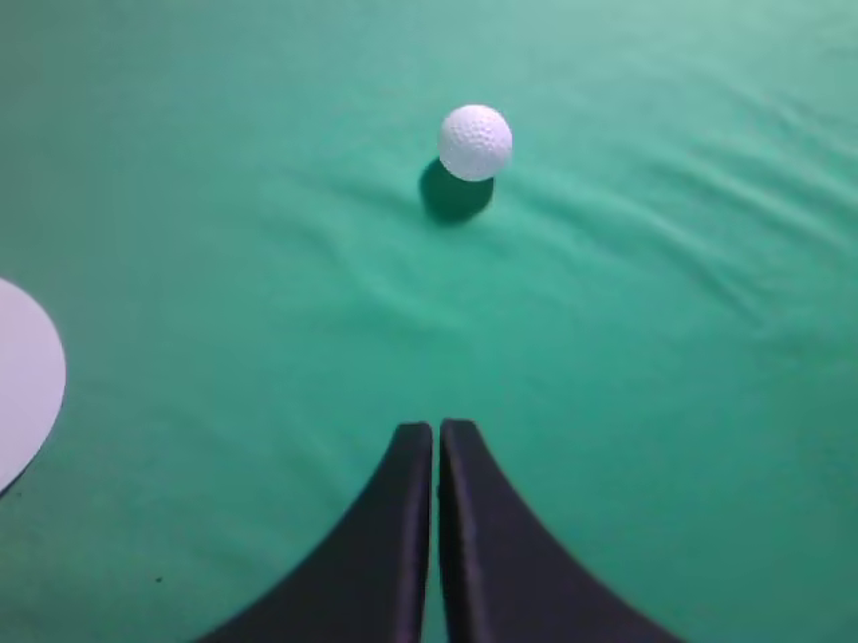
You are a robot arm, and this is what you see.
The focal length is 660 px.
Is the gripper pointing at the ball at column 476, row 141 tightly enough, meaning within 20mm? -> no
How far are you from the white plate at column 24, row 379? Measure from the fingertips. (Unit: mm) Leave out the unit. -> 254
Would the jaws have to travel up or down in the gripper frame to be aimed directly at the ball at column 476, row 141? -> up
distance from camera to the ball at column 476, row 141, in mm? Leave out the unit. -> 333
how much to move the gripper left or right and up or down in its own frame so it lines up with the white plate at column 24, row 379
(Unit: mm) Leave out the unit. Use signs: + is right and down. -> (-184, 67)
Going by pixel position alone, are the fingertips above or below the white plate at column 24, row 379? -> below
